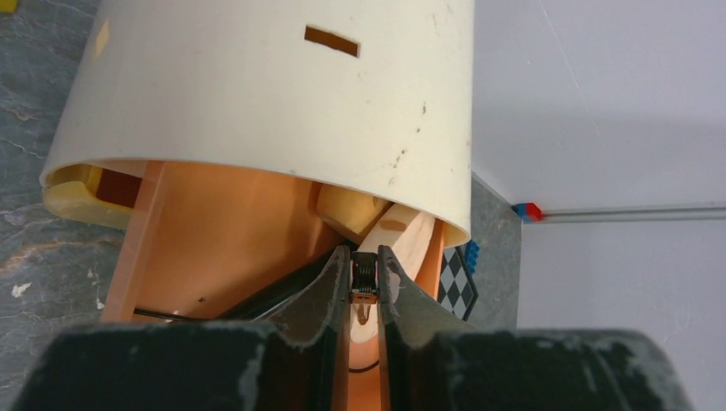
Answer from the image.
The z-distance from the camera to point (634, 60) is 0.429 m.
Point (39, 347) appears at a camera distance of 0.251 m.
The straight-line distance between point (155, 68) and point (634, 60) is 0.505 m.
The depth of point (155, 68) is 0.132 m.
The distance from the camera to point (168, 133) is 0.123 m.
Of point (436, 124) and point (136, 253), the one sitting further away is point (436, 124).
